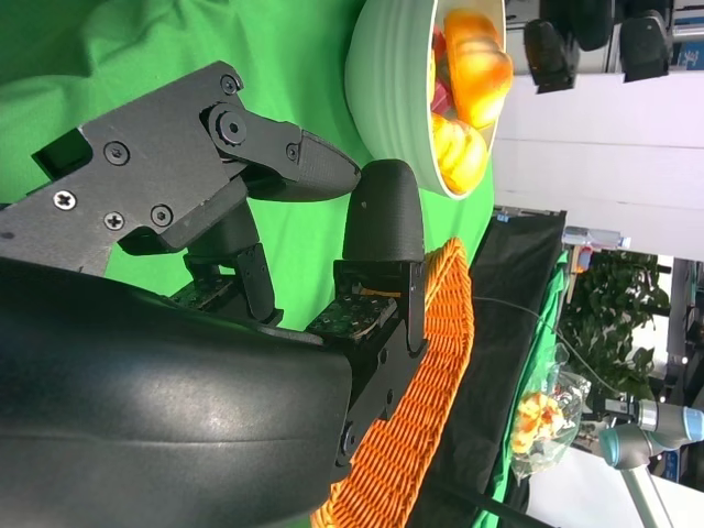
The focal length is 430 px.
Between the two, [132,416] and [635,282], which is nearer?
[132,416]

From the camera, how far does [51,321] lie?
0.06 m

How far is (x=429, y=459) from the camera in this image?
448 mm

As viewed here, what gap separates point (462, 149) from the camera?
37.1 centimetres

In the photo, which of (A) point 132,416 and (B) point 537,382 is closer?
(A) point 132,416

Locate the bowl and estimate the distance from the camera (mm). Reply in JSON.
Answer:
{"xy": [385, 77], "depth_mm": 294}

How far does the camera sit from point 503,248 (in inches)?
48.34

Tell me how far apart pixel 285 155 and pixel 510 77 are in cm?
32.9

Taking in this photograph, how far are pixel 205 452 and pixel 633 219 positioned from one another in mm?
2948

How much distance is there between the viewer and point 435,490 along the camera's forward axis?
85.8cm

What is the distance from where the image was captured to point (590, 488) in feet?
5.55

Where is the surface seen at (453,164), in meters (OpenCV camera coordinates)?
(0.084, -0.085, 0.370)

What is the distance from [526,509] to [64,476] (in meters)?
1.46

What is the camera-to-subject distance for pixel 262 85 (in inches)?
10.76

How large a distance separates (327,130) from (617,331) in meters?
4.88

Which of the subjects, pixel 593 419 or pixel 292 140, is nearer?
pixel 292 140

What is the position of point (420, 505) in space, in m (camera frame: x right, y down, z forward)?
(0.127, 0.485, 0.848)

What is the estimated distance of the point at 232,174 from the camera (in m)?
0.11
